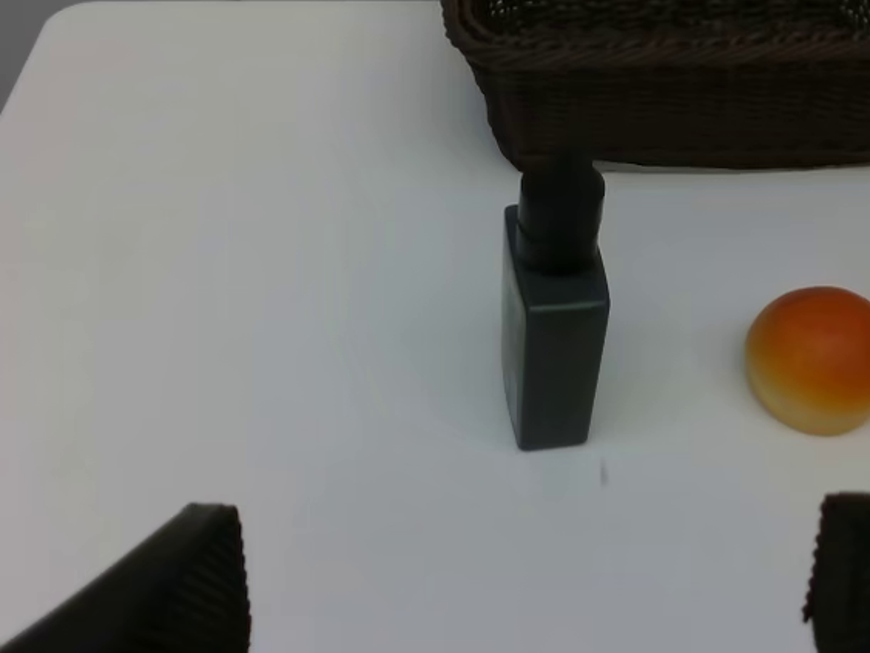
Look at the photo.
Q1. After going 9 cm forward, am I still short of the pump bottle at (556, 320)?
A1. yes

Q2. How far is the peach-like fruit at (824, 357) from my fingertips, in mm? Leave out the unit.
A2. 317

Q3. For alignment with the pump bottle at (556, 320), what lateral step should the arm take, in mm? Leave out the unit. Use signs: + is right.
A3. 18

